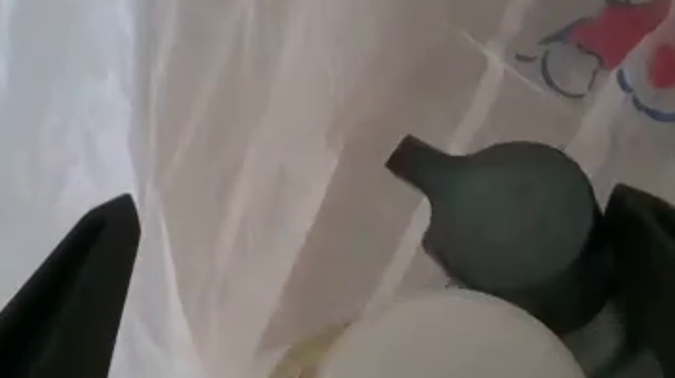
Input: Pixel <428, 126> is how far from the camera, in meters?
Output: About 0.281 meters.
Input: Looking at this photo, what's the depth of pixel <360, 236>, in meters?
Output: About 0.279 meters.
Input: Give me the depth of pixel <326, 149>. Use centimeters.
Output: About 28.3 centimeters.
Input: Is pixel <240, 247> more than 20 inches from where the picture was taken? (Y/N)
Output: N.
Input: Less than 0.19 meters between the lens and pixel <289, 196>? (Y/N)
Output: N.
